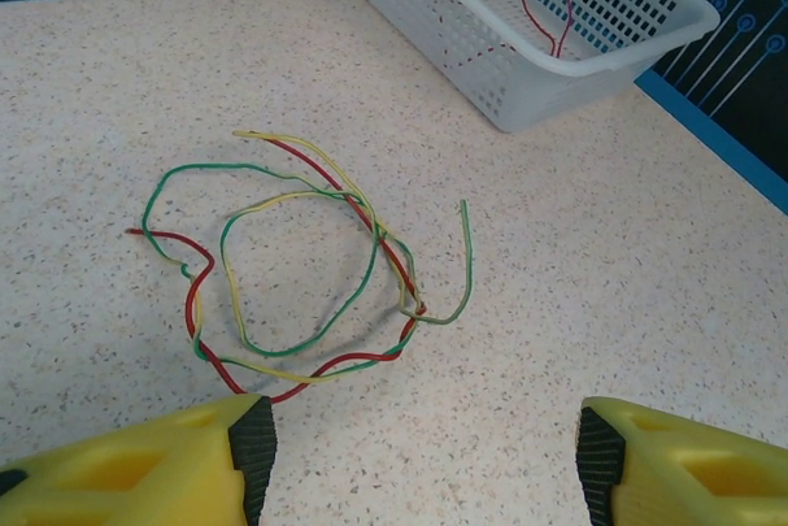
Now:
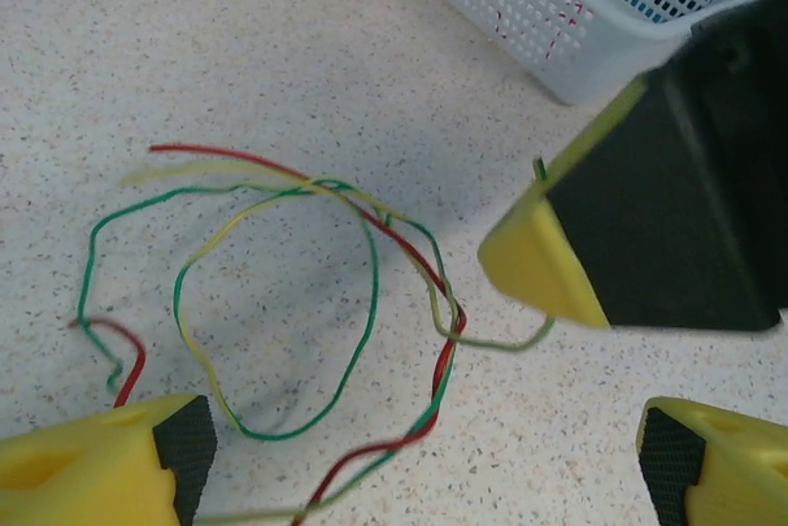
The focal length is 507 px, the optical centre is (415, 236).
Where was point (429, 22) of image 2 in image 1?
[376, 49]
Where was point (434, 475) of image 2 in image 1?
[314, 494]
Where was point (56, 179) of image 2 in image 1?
out of view
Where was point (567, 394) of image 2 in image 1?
[461, 418]
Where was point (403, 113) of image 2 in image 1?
[336, 139]
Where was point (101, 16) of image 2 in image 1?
[50, 39]
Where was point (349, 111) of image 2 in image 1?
[283, 136]
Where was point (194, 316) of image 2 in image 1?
[99, 333]
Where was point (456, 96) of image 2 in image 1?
[392, 123]
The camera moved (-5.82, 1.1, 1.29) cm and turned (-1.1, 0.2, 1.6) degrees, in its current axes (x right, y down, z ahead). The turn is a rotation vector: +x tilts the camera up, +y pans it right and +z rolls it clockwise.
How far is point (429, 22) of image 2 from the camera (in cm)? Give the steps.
Same point in image 1: (376, 49)
Lens distortion: small
With the camera's turn undone = (376, 49) rotated by (1.1, -0.2, -1.6) degrees = (369, 39)
Shift in x = 369 - 429 = -60 px
Pixels from centre = 369 - 415 = -46 px
Depth = (focal length · move right - pixels from centre · move ahead) / shift = (507 · (-5.82) - (-46) · 1.29) / (-60) = (-2950.74 - (-59.34)) / (-60) = -2891.4 / (-60) = 48.2 cm
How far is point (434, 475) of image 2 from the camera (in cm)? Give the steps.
Same point in image 1: (314, 494)
Lens distortion: small
With the camera's turn undone = (314, 494) rotated by (1.1, -0.2, -1.6) degrees = (320, 485)
Shift in x = 320 - 434 = -114 px
Pixels from centre = 320 - 415 = -95 px
Depth = (focal length · move right - pixels from centre · move ahead) / shift = (507 · (-5.82) - (-95) · 1.29) / (-114) = (-2950.74 - (-122.55)) / (-114) = -2828.19 / (-114) = 24.8 cm
